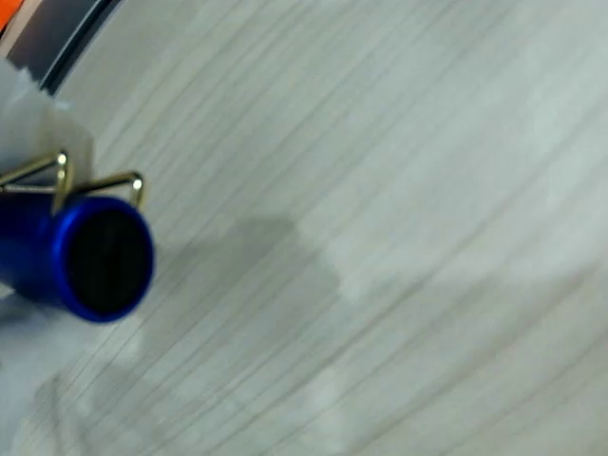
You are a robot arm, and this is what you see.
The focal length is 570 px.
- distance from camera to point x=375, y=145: 10.1 cm.
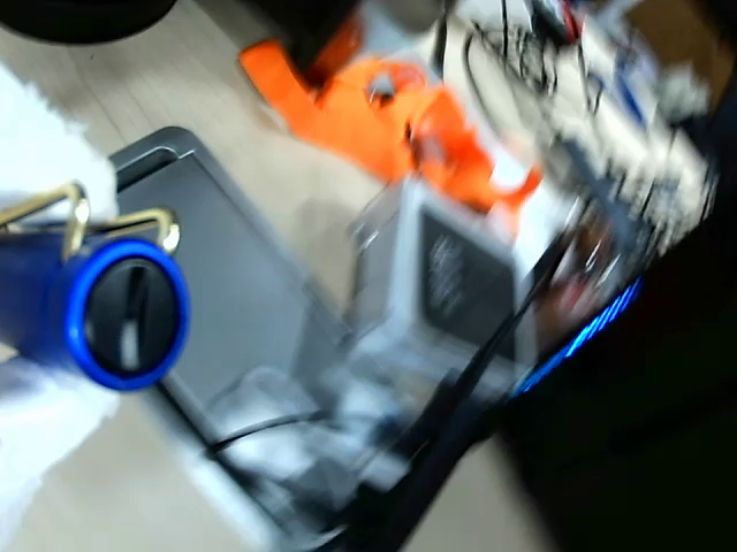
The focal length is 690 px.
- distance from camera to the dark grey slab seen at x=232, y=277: 31.3 cm.
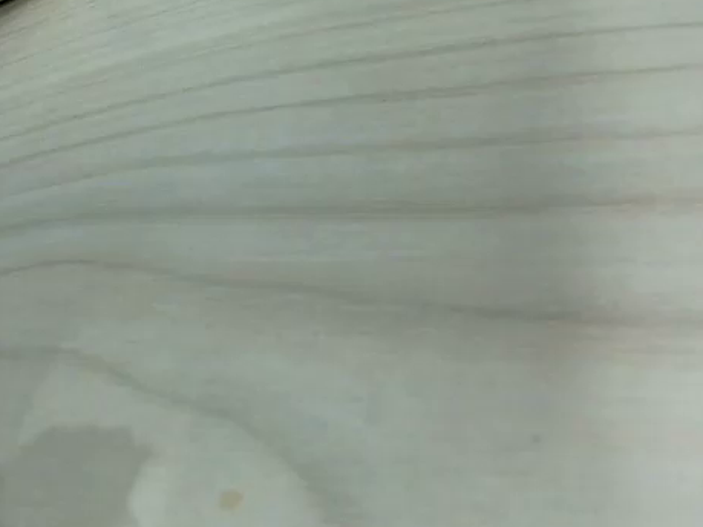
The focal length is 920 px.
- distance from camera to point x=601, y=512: 6.8 cm.
